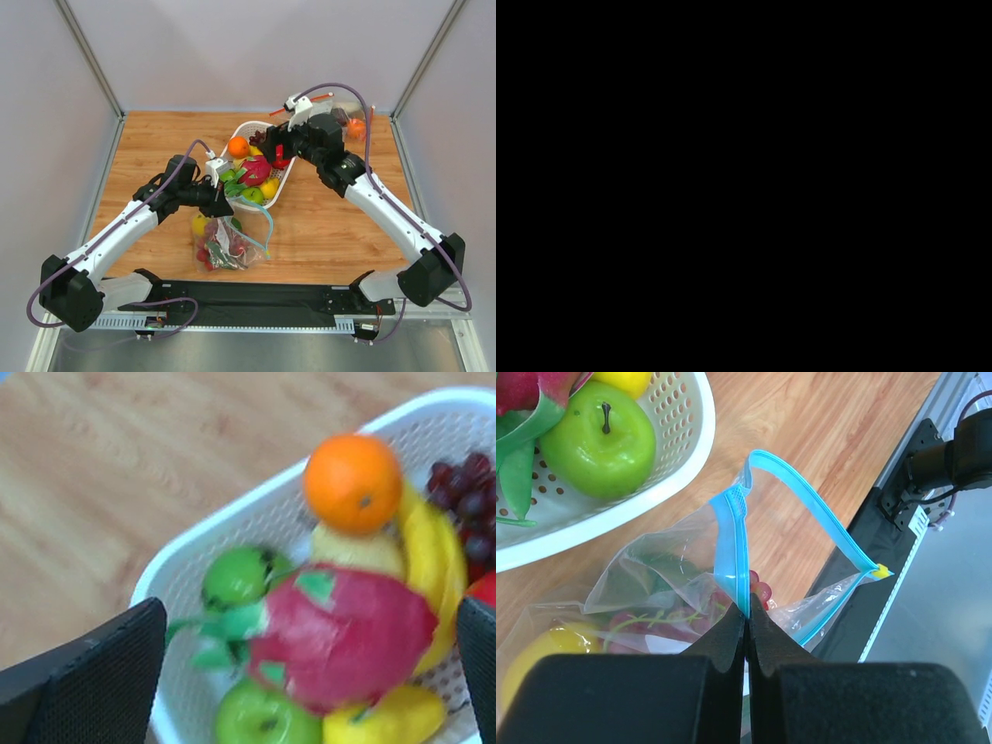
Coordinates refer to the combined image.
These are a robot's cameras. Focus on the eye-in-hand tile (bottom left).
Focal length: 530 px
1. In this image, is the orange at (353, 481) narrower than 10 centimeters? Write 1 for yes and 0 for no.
1
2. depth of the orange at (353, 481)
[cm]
36.4
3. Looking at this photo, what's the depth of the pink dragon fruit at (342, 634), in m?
0.299
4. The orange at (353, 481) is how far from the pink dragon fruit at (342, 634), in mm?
115
